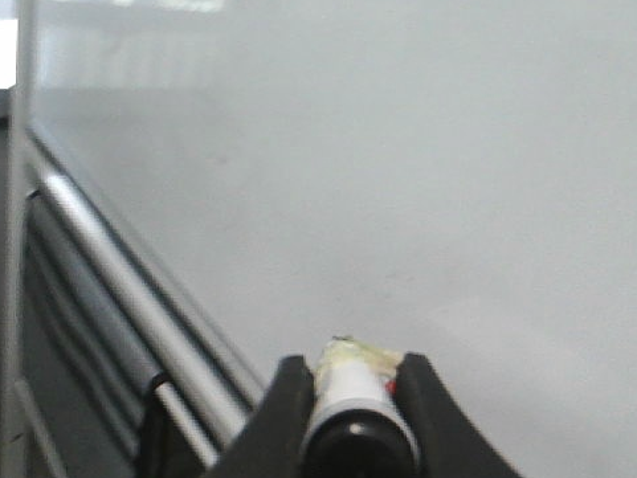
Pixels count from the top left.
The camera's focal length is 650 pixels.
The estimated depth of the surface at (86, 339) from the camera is sixty-eight centimetres.
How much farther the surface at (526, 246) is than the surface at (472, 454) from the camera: eighteen centimetres.
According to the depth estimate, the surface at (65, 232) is seventy-two centimetres from the camera.
